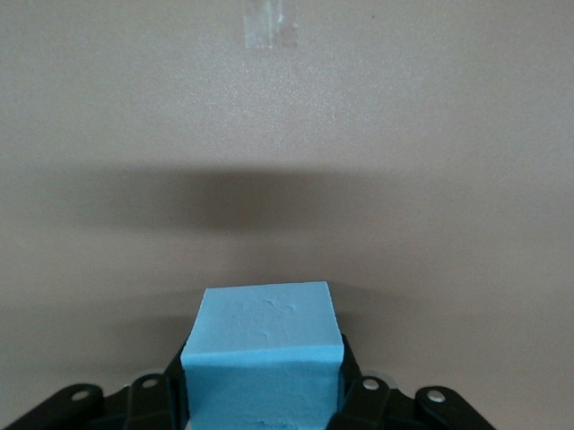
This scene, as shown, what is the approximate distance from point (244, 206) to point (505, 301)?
14.7cm

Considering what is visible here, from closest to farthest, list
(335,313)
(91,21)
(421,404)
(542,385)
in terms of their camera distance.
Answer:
(421,404)
(91,21)
(335,313)
(542,385)

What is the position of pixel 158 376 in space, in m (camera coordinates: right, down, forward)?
(-0.044, 0.053, 0.116)

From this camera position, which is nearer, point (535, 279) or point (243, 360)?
point (243, 360)

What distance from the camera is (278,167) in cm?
16.0

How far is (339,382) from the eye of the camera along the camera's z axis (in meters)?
0.129

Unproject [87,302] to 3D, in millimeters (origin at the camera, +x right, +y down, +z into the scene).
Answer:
(-99, 41, 168)

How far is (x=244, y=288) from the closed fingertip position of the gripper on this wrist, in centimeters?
3.1

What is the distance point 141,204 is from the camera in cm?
15.9

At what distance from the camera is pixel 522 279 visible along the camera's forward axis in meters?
0.182

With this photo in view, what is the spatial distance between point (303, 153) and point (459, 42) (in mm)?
84

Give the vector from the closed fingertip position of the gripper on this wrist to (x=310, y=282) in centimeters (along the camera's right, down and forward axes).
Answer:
(2.1, -3.1, 0.7)

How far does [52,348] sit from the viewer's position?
0.565 ft

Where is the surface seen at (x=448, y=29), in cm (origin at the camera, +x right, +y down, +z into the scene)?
(7.0, -8.3, 15.1)

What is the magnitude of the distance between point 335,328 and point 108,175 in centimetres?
11.9

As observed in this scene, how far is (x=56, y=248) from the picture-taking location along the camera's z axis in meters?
0.161

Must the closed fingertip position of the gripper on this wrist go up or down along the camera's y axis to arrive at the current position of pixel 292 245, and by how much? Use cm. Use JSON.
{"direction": "up", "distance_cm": 5.0}

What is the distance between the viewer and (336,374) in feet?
0.410

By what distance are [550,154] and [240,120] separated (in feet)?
0.490

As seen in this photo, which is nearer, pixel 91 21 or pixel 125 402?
pixel 125 402

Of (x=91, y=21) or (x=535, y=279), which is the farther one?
(x=535, y=279)

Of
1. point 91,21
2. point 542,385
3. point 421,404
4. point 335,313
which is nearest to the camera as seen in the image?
point 421,404

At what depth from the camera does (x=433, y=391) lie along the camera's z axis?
0.107m

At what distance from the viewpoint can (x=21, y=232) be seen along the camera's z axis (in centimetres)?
15.8

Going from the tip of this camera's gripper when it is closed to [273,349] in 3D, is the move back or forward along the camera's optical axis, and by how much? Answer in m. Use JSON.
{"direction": "back", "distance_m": 0.042}

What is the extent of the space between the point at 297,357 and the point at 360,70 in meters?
0.122

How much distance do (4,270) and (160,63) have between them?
4.77 inches
